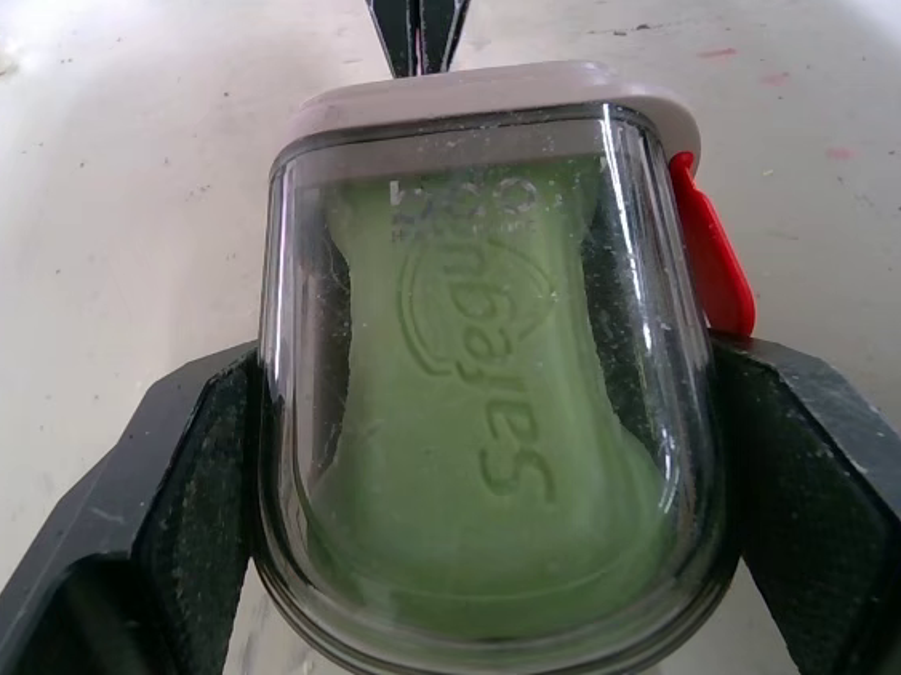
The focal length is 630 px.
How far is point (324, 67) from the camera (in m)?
0.22
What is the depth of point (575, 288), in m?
0.08
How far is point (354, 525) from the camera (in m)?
0.07
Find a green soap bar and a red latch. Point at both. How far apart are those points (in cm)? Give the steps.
Green soap bar: pixel (484, 506), depth ≈ 7.3 cm
Red latch: pixel (725, 295), depth ≈ 9.1 cm
Gap in the image plane ≈ 4.4 cm
Depth gap = 9.1 - 7.3 = 1.8 cm
Straight-line distance = √(gap in the image plane² + depth gap²) = √(4.4² + 1.8²) = 4.8 cm
